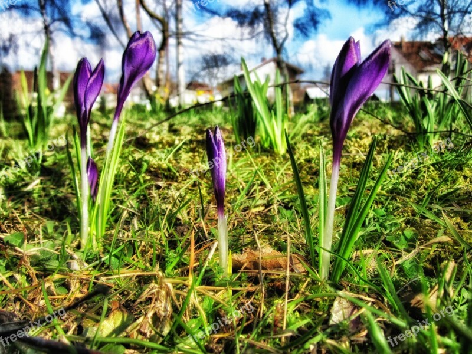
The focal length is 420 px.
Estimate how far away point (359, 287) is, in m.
0.215
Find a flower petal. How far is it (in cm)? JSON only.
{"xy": [134, 65], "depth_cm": 26.4}
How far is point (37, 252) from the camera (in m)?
0.266
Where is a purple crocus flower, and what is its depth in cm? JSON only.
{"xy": [344, 111], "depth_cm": 19.6}
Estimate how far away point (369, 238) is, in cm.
26.5
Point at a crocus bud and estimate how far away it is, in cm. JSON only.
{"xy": [218, 189], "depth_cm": 21.6}
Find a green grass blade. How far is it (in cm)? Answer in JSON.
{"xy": [301, 201], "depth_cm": 21.5}
